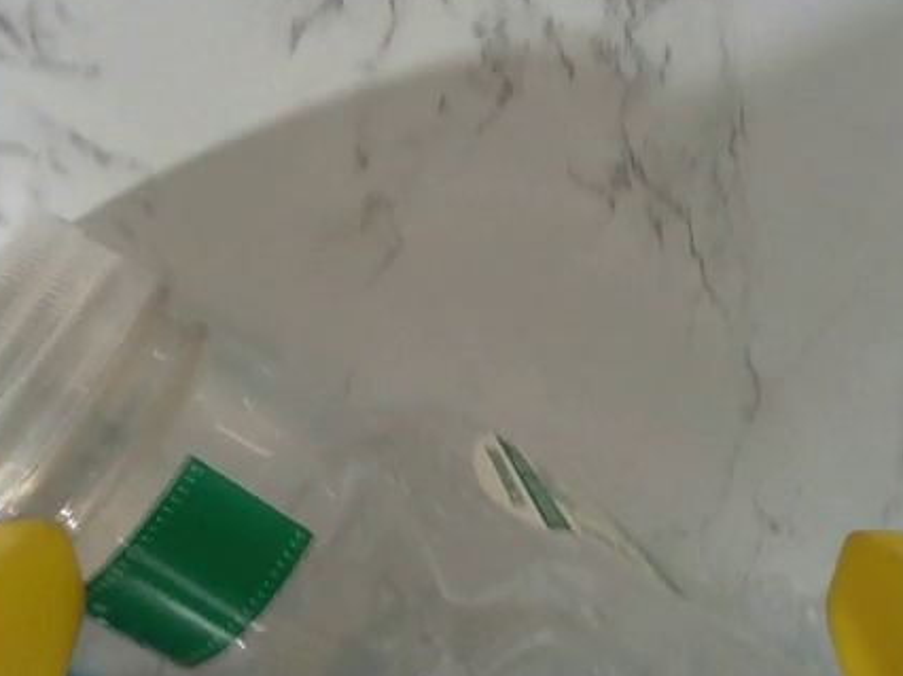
From the wrist camera view, is the white cap on the gripper's left side? Answer yes or no.
Answer:
yes
What's the z-distance of the white cap from the camera? [cm] Reply in plain English.
Answer:
Depth: 10.7cm.
